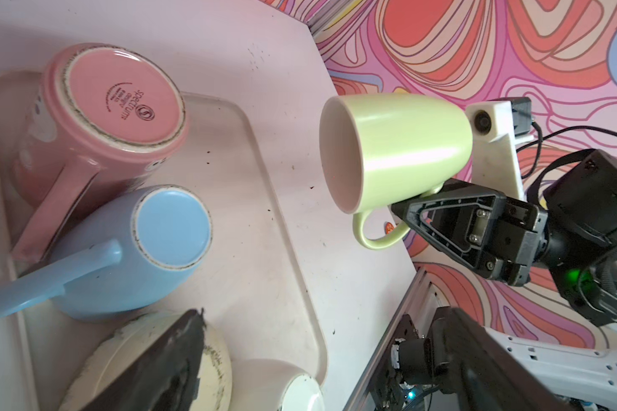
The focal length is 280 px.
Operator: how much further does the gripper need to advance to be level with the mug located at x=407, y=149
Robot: 4.6 in.
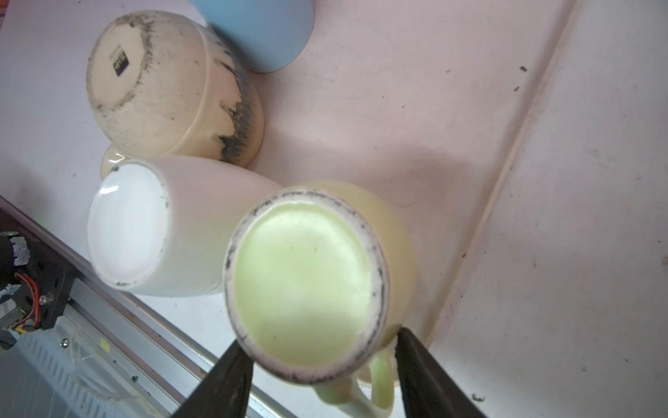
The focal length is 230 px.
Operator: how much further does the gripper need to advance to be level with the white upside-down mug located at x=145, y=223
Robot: 0.9 in.
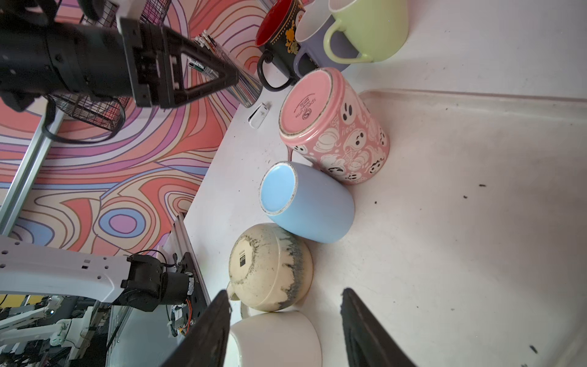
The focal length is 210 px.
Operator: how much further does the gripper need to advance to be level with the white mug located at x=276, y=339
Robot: 2.3 in.
